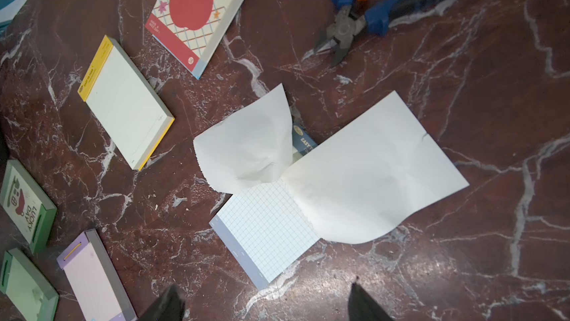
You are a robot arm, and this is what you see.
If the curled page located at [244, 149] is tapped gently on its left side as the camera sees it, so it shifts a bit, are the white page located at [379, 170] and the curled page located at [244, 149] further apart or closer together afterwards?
closer together

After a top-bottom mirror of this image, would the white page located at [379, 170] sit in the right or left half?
right

